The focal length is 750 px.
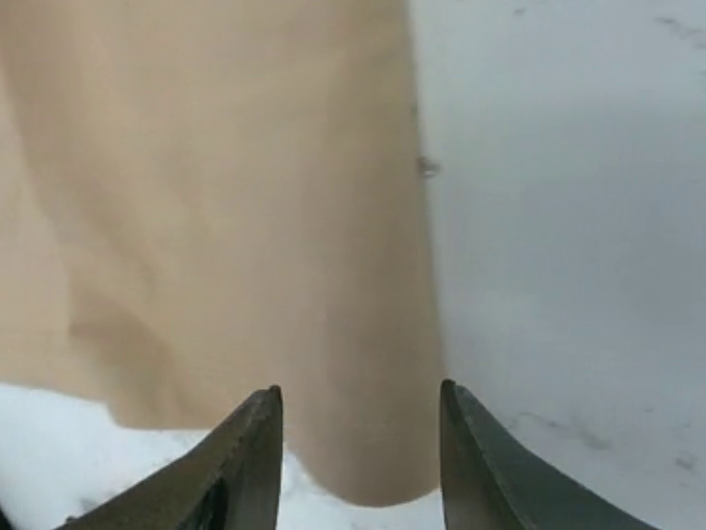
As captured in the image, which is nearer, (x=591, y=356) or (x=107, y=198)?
(x=591, y=356)

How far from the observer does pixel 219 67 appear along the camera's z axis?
184 millimetres

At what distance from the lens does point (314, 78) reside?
0.171 m

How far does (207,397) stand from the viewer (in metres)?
0.231

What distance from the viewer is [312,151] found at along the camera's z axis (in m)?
0.177

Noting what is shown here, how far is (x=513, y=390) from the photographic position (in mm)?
170

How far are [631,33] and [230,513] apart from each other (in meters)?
0.105

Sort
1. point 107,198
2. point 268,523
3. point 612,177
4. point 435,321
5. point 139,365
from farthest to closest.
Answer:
point 139,365 > point 107,198 > point 435,321 > point 612,177 > point 268,523

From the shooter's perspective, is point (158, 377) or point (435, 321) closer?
point (435, 321)

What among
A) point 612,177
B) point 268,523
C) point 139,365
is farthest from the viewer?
point 139,365

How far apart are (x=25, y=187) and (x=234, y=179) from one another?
95 mm

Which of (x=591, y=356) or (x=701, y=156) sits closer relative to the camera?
(x=701, y=156)

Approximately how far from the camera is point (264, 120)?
0.182 metres

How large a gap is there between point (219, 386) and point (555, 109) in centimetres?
13.2

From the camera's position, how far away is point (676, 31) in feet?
0.421

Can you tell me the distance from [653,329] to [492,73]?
0.198 feet

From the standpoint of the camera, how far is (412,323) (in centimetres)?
17.8

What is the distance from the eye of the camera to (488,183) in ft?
0.514

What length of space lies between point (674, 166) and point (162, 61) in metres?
0.127

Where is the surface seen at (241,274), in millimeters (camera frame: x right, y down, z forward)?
(-30, 3, 203)

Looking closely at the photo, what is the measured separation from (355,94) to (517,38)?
0.126ft

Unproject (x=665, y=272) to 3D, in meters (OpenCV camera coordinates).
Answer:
(0.060, 0.002, 0.142)

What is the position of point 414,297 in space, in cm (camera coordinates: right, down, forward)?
(1.5, 0.8, 17.5)
